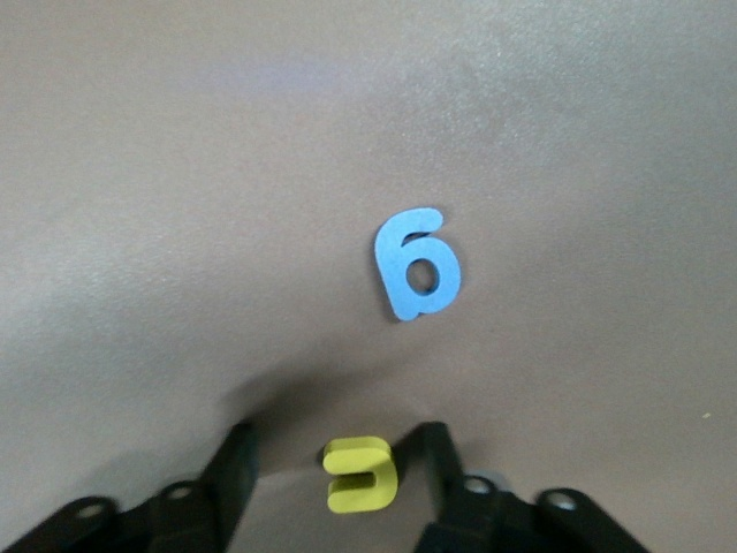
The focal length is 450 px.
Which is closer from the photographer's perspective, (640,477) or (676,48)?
(676,48)

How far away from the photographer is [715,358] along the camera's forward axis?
0.153 metres

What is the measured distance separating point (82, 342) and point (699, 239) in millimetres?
208

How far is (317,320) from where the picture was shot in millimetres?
148

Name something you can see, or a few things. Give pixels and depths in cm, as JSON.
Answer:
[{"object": "small yellow letter", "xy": [359, 476], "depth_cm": 15.6}, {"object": "blue letter", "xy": [417, 263], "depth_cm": 14.3}]

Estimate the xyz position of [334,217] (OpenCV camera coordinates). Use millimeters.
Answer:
(-12, -20, 143)

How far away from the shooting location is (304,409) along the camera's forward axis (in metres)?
0.153

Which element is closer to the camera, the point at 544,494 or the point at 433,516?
the point at 544,494

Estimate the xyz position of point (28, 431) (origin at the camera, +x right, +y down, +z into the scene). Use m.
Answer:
(-0.119, 0.053, 0.153)

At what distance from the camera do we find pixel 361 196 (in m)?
0.142

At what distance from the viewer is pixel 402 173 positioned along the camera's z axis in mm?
141

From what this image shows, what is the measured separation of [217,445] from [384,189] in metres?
0.105

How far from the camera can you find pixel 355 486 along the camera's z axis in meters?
0.152

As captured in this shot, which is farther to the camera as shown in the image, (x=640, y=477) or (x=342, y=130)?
(x=640, y=477)

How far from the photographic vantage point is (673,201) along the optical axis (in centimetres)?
14.3

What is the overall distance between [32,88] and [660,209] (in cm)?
20.1

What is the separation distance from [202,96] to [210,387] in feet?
0.310

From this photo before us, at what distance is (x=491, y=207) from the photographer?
0.143 metres
